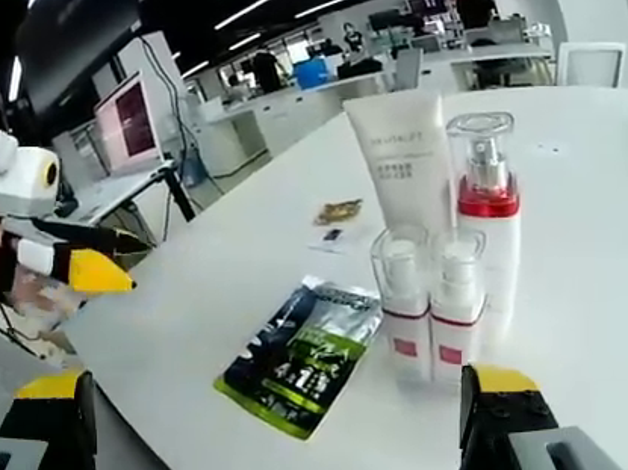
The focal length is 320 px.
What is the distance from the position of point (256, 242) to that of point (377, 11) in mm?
5795

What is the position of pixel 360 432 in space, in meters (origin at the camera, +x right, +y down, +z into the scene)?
(0.036, 0.137, 0.190)

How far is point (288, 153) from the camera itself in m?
0.895

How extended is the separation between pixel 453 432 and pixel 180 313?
0.345 m

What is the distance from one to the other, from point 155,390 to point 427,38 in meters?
4.157

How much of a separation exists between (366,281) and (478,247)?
19.9 cm

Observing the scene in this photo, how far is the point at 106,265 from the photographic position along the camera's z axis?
183 mm

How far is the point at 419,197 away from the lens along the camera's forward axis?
0.188m

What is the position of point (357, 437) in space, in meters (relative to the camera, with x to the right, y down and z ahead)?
(0.034, 0.139, 0.188)

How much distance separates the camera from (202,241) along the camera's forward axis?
1.858ft

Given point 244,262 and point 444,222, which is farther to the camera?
point 244,262

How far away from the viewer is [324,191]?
0.575 m

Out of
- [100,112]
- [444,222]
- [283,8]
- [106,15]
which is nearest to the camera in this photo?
[444,222]

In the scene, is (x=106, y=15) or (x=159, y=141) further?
(x=159, y=141)

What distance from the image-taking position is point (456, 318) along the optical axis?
150 millimetres

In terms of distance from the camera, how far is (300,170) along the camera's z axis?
28.79 inches

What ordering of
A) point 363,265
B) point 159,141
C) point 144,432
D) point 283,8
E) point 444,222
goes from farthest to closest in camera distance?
1. point 283,8
2. point 159,141
3. point 363,265
4. point 144,432
5. point 444,222

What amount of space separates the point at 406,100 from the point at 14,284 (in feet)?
1.196

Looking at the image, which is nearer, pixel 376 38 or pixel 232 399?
pixel 232 399

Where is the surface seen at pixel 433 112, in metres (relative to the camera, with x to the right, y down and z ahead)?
(0.068, -0.067, 0.160)

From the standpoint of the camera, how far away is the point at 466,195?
16.3cm

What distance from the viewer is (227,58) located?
15.713 feet

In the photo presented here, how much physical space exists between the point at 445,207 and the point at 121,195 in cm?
65.1
